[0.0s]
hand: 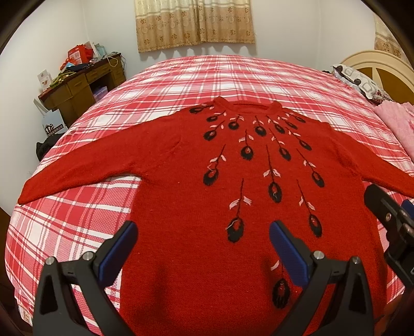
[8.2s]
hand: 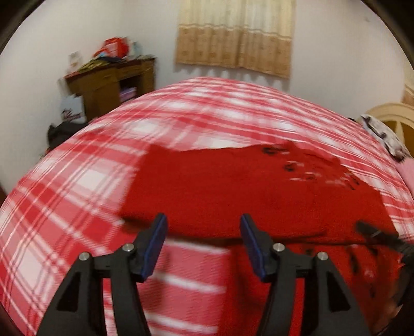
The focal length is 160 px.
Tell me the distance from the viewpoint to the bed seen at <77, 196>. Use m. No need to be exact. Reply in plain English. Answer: I'd estimate 0.17 m.
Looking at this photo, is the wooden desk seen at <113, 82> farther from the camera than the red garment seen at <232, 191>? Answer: Yep.
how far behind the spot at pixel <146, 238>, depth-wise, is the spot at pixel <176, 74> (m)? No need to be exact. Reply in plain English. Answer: Estimated 1.77 m.
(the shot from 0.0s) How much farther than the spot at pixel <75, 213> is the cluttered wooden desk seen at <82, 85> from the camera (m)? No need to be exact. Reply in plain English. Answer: My estimate is 0.89 m.
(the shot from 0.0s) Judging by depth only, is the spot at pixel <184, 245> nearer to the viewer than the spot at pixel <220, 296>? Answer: Nope.
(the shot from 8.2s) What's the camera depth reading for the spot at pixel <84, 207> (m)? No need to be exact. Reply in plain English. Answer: It's 0.16 m away.
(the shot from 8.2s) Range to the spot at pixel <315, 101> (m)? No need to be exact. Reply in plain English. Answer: The camera is 1.55 m from the spot at pixel <315, 101>.
